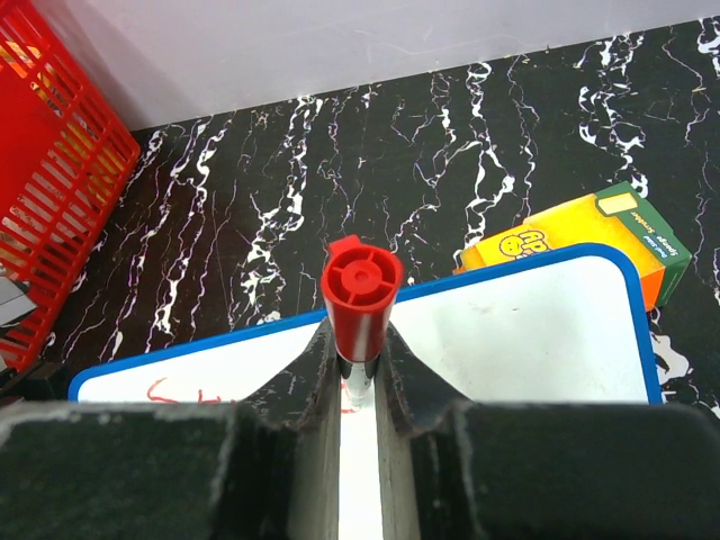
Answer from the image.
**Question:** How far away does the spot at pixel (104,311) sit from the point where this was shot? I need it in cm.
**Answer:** 49.0cm

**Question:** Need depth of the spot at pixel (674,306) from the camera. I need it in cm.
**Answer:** 31.6cm

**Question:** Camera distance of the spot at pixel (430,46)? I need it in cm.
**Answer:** 49.7cm

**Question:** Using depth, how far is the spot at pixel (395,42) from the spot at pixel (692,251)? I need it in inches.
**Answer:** 14.4in

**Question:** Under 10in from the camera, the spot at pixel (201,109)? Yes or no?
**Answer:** No

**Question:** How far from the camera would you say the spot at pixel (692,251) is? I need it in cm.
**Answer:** 33.1cm

